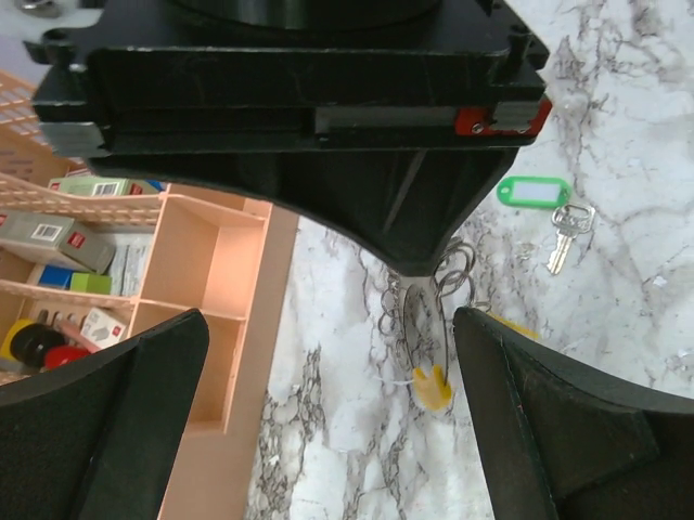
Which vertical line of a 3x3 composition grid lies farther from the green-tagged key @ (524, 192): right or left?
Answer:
left
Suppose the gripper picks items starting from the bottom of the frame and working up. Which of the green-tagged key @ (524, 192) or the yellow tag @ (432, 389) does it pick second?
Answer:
the green-tagged key
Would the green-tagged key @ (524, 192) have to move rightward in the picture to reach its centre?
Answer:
no
